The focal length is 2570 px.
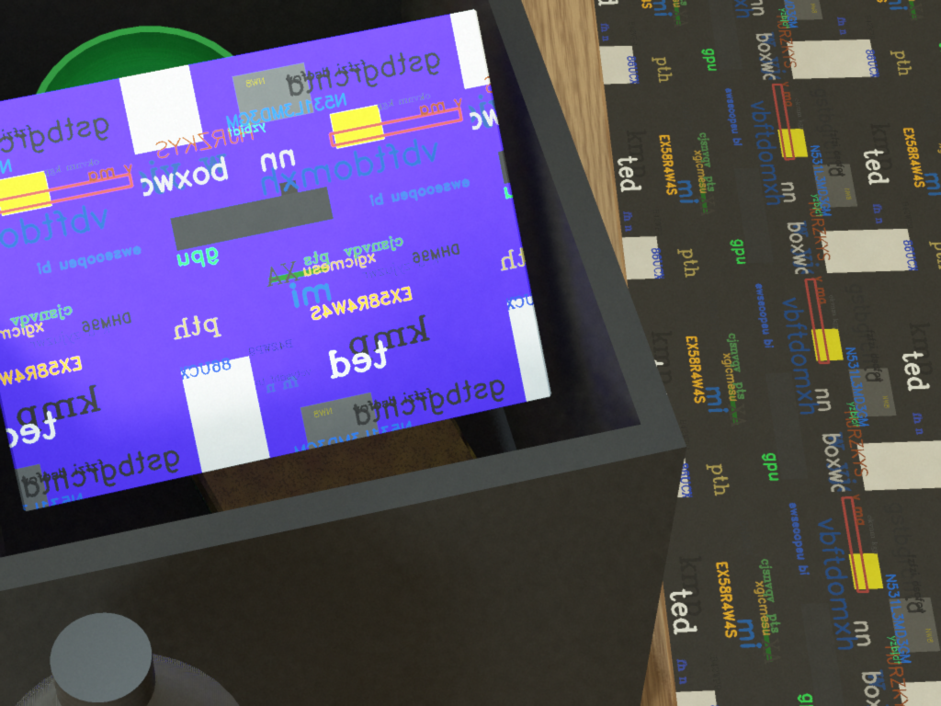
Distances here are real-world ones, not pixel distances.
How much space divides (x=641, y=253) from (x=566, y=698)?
139.4 centimetres

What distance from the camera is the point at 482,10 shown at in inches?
41.58

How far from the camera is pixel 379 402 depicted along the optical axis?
3.235 ft

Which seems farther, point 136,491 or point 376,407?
point 136,491

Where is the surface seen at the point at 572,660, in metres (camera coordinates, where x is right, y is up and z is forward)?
(0.041, -0.124, 1.034)

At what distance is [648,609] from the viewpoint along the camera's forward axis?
101.6cm

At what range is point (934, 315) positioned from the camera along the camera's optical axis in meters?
2.397

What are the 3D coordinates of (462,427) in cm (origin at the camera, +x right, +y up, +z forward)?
(-0.4, -3.4, 118.2)

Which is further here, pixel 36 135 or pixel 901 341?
pixel 901 341

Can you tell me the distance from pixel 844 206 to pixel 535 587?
5.072 ft

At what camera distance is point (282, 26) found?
123.5cm

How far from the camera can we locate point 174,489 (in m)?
1.159

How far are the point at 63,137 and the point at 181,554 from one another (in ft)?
0.567

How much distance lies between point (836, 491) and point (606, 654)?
1274mm

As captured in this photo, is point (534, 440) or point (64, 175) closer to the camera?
point (64, 175)

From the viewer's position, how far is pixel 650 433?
92.3 cm

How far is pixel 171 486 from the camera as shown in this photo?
1160 mm
